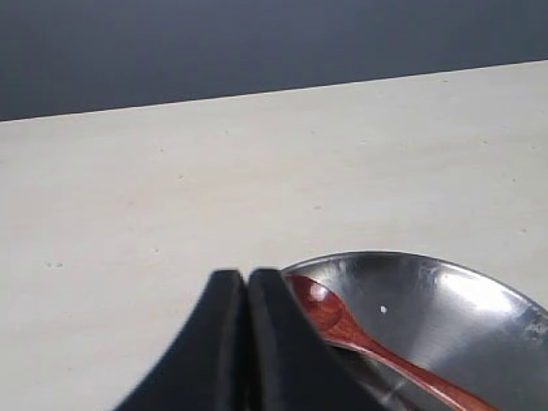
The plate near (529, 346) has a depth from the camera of 0.362 m.
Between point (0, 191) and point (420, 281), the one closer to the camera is point (420, 281).
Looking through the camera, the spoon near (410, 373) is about 0.343 m away.
